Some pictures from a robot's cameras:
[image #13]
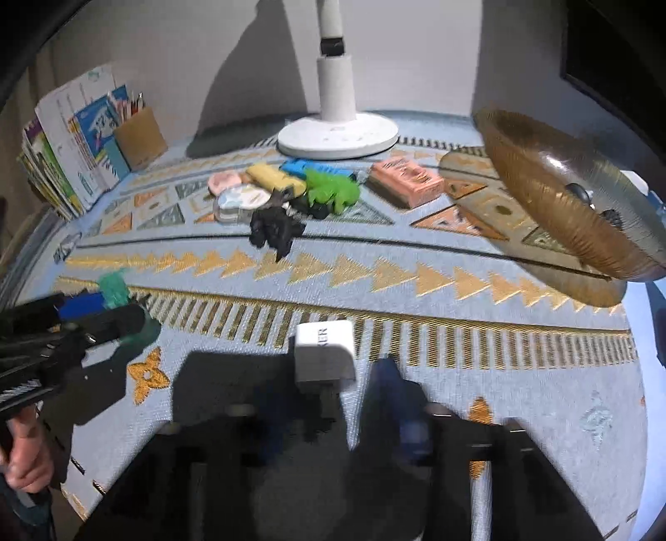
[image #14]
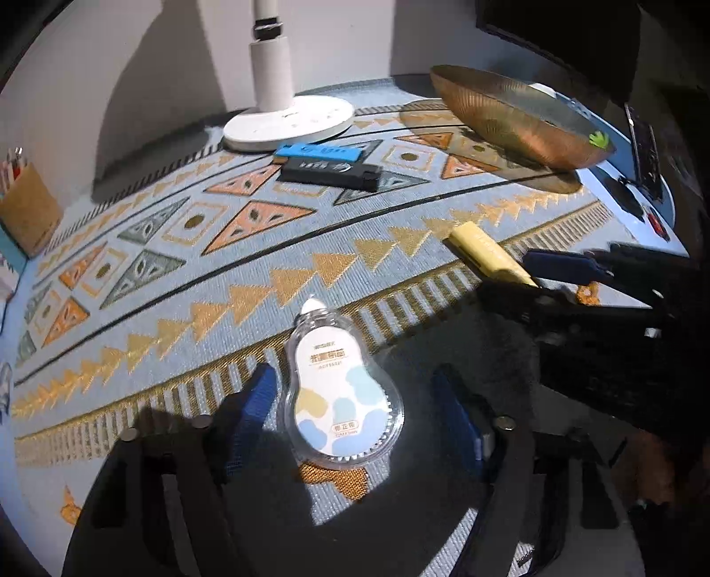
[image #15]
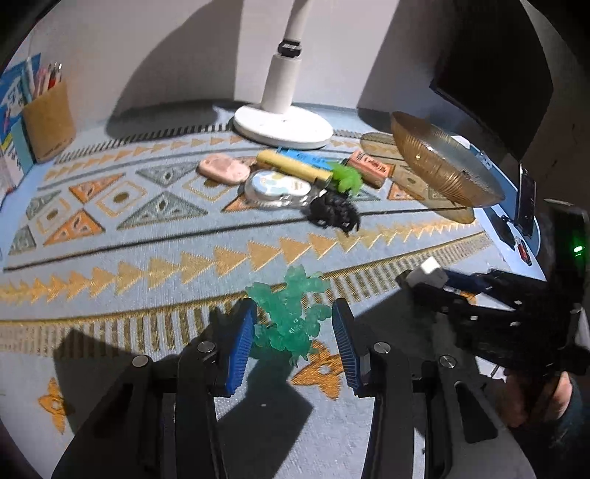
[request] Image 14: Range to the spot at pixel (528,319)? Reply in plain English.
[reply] The spot at pixel (528,319) sits 103 millimeters from the camera.
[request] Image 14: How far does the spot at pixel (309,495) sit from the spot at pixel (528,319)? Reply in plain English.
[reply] A string stretched from the spot at pixel (528,319) to the spot at pixel (309,495) would measure 122 millimeters.
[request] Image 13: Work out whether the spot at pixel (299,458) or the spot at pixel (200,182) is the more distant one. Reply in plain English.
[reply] Checking the spot at pixel (299,458) against the spot at pixel (200,182), the farther from the camera turns out to be the spot at pixel (200,182).
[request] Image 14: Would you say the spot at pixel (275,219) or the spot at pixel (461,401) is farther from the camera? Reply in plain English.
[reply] In terms of distance to the camera, between the spot at pixel (275,219) and the spot at pixel (461,401) the larger belongs to the spot at pixel (275,219).
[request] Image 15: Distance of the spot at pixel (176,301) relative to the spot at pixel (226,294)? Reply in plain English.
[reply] The spot at pixel (176,301) lies at a distance from the spot at pixel (226,294) of about 36 millimeters.
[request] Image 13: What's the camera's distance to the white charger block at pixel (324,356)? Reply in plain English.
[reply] The white charger block at pixel (324,356) appears at a camera distance of 107 millimeters.
